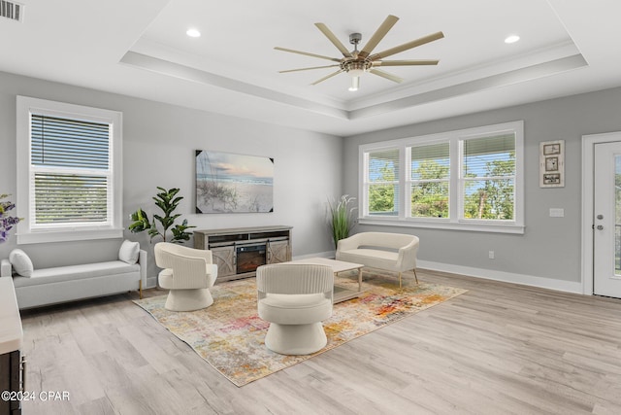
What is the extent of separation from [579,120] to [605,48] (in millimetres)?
1646

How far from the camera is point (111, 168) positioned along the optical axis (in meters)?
4.71

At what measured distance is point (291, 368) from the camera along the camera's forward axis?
2621 millimetres

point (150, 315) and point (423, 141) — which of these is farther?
point (423, 141)

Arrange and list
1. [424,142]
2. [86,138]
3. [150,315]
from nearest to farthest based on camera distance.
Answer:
[150,315], [86,138], [424,142]

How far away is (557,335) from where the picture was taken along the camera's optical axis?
325cm

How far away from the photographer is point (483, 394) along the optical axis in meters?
2.29

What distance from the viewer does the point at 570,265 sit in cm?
485

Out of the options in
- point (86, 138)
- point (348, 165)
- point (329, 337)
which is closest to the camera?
point (329, 337)

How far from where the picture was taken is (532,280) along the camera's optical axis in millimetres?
5176

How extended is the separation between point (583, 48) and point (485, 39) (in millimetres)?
920

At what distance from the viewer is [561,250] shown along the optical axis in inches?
194

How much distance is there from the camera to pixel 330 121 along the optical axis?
6441 millimetres

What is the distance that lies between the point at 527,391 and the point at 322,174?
5.68 metres

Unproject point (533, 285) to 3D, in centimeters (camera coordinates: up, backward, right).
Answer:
(-116, -516, 334)

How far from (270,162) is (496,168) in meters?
3.91

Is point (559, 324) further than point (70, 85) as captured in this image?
No

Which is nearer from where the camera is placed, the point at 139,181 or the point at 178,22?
the point at 178,22

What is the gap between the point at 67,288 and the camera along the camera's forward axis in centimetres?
388

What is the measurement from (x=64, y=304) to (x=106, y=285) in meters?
0.61

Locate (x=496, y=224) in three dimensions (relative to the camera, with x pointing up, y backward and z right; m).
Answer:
(-0.27, -5.55, 3.00)

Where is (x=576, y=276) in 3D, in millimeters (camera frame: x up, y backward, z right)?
(-958, -4785, 3703)

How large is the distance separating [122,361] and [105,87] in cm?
352
